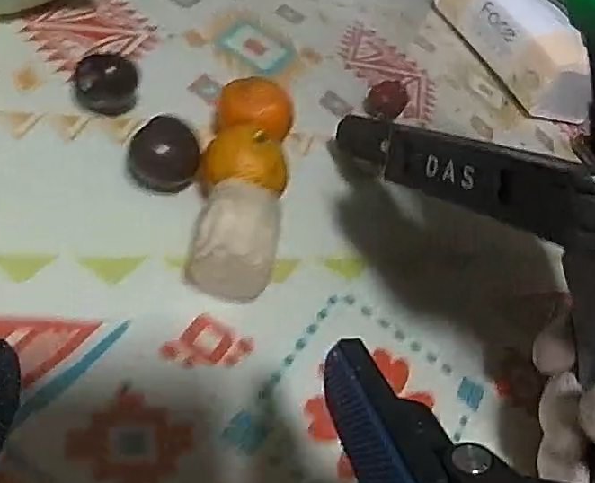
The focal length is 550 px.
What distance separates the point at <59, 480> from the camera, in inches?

5.2 in

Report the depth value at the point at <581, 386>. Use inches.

6.6 in

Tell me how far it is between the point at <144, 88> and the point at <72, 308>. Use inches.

4.6 in

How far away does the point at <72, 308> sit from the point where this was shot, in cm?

16.3 cm

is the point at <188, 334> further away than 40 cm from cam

No

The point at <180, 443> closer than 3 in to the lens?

No

